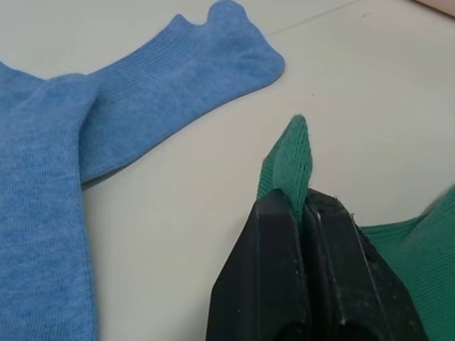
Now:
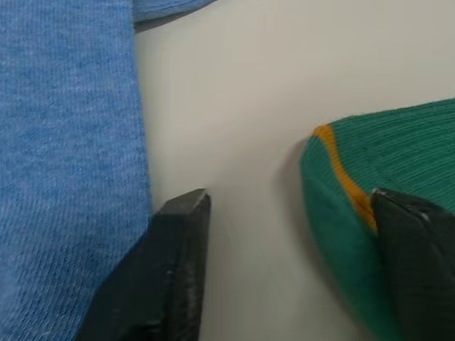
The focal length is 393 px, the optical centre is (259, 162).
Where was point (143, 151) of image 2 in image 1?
[88, 273]
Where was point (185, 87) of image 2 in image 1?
[124, 221]
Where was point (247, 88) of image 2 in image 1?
[170, 213]
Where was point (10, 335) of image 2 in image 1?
out of view
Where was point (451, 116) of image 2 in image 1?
hidden
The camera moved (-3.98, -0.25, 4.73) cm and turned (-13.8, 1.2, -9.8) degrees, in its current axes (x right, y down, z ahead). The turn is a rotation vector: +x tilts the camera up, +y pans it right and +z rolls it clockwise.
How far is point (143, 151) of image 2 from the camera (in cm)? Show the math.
Match in image 1: (88, 273)
Lens distortion: small
With the camera's turn undone = (88, 273) rotated by (13.8, -1.2, 9.8) degrees = (75, 146)
Parallax in x = 75 - 143 = -68 px
Pixels from centre = 75 - 259 = -184 px
Depth = (focal length * move right - pixels from centre * move ahead) / parallax = (393 * (-3.98) - (-184) * 4.73) / (-68) = (-1564.14 - (-870.32)) / (-68) = -693.82 / (-68) = 10.2 cm
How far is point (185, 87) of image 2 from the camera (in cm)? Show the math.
Match in image 1: (124, 221)
Lens distortion: small
With the camera's turn undone = (124, 221) rotated by (13.8, -1.2, 9.8) degrees = (115, 102)
Parallax in x = 115 - 185 = -70 px
Pixels from centre = 115 - 259 = -144 px
Depth = (focal length * move right - pixels from centre * move ahead) / parallax = (393 * (-3.98) - (-144) * 4.73) / (-70) = (-1564.14 - (-681.12)) / (-70) = -883.02 / (-70) = 12.6 cm
